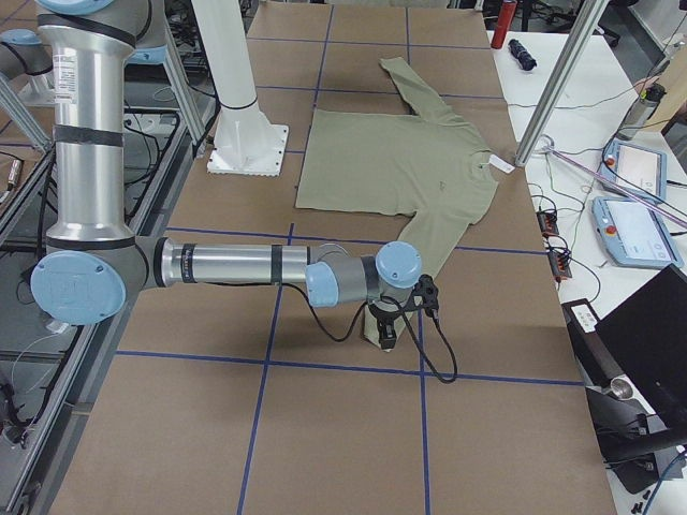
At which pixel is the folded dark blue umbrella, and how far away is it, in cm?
(517, 50), 204.0 cm
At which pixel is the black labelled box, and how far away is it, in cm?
(599, 369), 106.5 cm
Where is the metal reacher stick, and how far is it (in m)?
(612, 182), 1.503 m
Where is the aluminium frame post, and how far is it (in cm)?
(588, 17), 102.0 cm
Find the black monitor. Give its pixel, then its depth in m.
(646, 334), 0.864 m
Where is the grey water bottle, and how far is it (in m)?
(643, 108), 1.569 m
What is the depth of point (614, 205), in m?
1.445
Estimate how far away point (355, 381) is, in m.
0.993
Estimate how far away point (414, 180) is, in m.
1.392
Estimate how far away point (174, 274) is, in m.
0.732
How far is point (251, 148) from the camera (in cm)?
141.4
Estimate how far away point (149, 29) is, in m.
0.638
